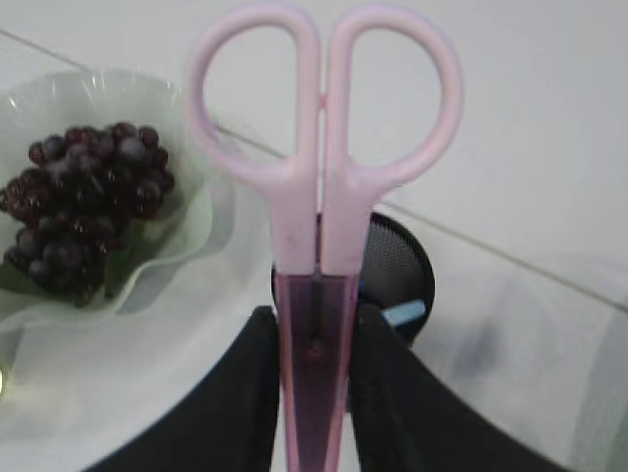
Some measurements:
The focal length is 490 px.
**Question:** Need to know the nearer one: pixel (307, 388) or pixel (159, 380).
**Answer:** Pixel (307, 388).

**Question:** Is pixel (506, 242) more distant from the camera than 7 inches? Reply YES or NO.
**Answer:** YES.

**Question:** 8.1 inches: is pixel (596, 30) farther than that from the camera? Reply YES or NO.
**Answer:** YES.

**Question:** Tell me: pixel (378, 222) or pixel (120, 285), which is nearer the camera?
**Answer:** Pixel (378, 222).

